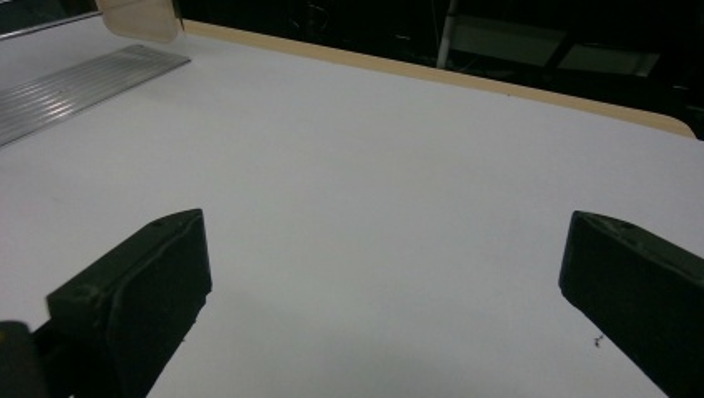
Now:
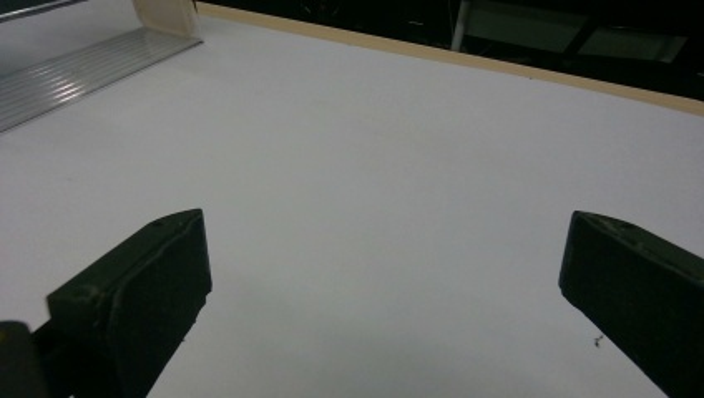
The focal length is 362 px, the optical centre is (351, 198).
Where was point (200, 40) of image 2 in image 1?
[187, 58]
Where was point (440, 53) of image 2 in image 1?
[425, 71]
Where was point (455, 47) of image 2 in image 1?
[441, 61]
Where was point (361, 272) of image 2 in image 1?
[344, 288]
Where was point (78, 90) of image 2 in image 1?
[68, 108]
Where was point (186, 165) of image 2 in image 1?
[174, 183]
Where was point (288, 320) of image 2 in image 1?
[273, 336]
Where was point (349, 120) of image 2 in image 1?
[334, 138]
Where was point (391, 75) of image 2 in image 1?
[375, 93]
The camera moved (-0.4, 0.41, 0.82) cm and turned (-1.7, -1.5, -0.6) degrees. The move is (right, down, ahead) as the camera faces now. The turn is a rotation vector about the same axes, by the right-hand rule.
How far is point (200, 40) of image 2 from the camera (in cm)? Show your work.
Match in image 1: (187, 58)
Lens distortion: small
Corrected for the turn = (187, 58) rotated by (1.7, 1.5, 0.6) degrees = (198, 46)
Disparity in y = 46 - 40 = 6 px, too small to triangulate
Depth by eye ≈ 40.9 cm
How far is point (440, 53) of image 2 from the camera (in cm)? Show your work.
Match in image 1: (425, 71)
Lens distortion: small
Corrected for the turn = (425, 71) rotated by (1.7, 1.5, 0.6) degrees = (437, 59)
Disparity in y = 59 - 53 = 6 px, too small to triangulate
Depth by eye ≈ 45.5 cm
